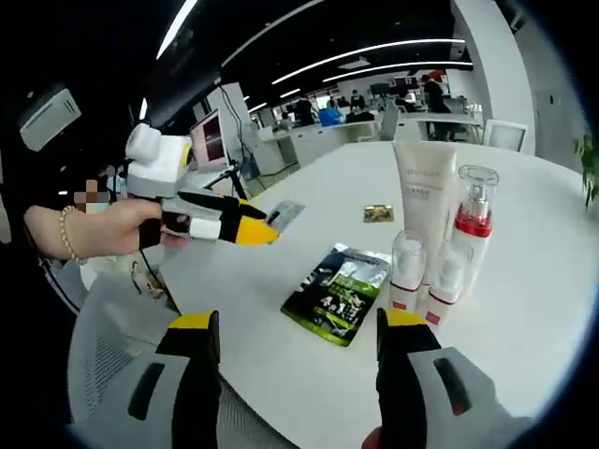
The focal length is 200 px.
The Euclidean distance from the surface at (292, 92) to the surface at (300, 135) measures 297.8 centimetres.
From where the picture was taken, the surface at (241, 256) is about 42.1 centimetres away.
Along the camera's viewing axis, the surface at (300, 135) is 283.5 centimetres out.
